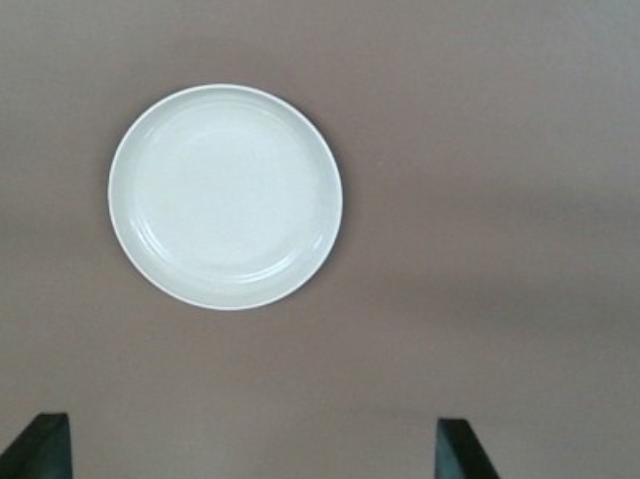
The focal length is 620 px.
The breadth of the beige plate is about 20cm.
